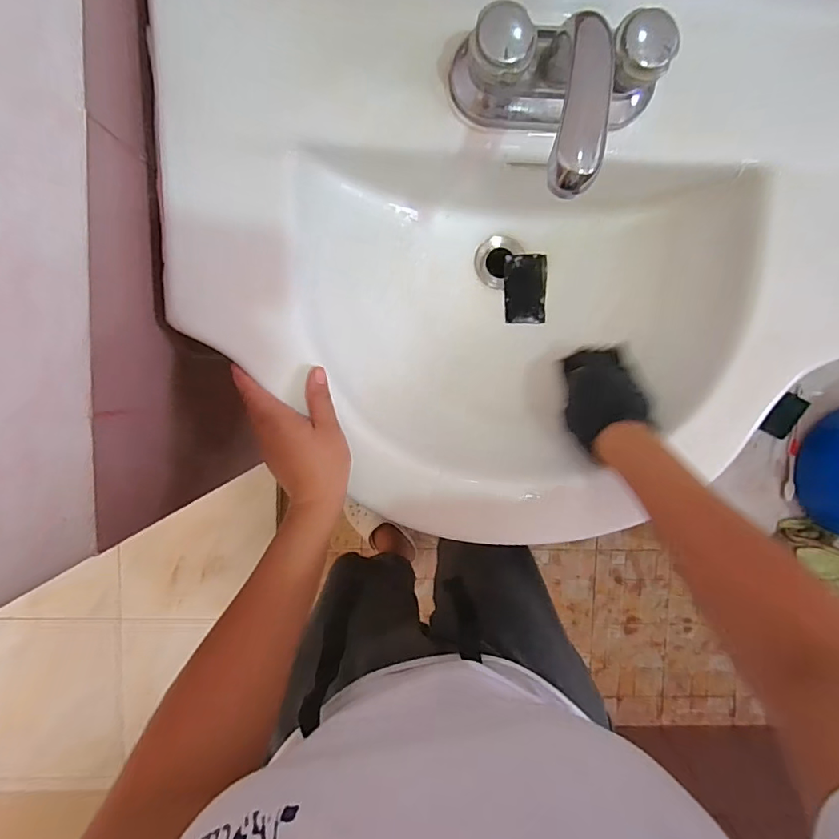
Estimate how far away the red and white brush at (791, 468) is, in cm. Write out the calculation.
Opposite edges: (797, 427), (788, 501)
True size across the line of sight ≈ 11.6 cm
Apparent size = √((797 − 788)² + (501 − 427)²) = 75 px
Focal length ≈ 500 px
Distance from the camera = focal length × true size ÷ apparent size = 500 × 11.6 ÷ 75 = 77.3 cm
